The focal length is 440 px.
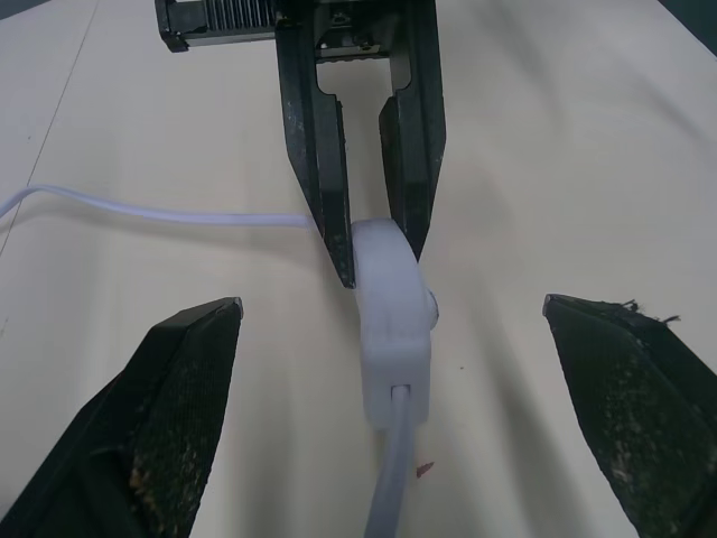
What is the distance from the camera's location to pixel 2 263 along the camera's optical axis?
24.8 cm

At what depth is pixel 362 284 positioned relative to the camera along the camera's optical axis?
3.81 inches

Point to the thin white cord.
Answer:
(167,213)

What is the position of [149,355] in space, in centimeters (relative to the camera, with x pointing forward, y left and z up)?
(6.9, 3.3, -1.3)

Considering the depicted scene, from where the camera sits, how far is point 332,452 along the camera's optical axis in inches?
5.95

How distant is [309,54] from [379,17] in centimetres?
2.4

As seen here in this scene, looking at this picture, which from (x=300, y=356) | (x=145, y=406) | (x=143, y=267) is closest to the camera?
(x=145, y=406)

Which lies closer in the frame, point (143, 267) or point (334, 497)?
point (334, 497)

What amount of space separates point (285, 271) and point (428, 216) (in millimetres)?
97

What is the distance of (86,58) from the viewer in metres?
0.363

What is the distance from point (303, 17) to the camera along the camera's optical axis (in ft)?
0.368

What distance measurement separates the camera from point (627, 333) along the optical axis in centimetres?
7.2

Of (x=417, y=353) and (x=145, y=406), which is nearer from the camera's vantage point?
(x=145, y=406)

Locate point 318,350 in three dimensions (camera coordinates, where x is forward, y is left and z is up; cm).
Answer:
(17.2, 1.5, -3.1)

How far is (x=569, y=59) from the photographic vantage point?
22.4 cm

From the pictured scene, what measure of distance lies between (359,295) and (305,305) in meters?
0.091

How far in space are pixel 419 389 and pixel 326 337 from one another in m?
0.091

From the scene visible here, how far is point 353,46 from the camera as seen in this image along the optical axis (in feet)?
0.425

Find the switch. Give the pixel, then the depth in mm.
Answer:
(391, 326), 84 mm
